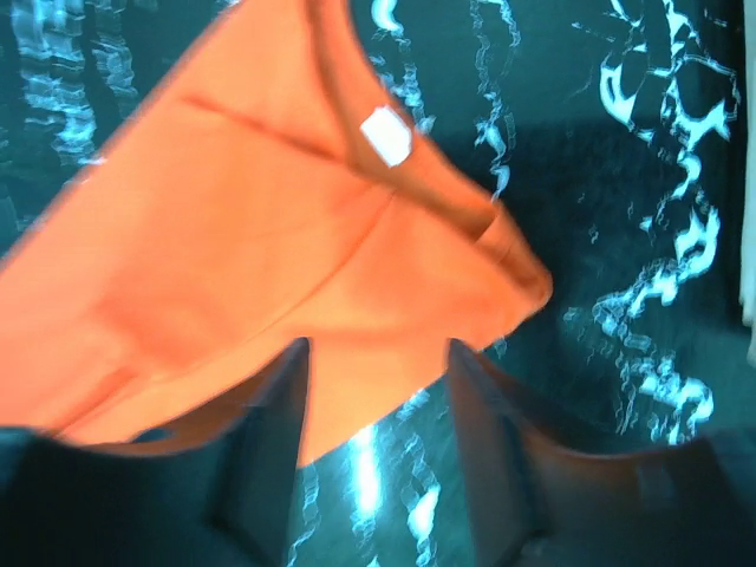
the small white label at (x=384, y=129) width estimate (centimeters) ... 2
the small white label at (x=384, y=129) actual length (centimeters) ... 3
d(the small white label at (x=384, y=129), the orange t-shirt at (x=242, y=221)) (centimeters) ... 9
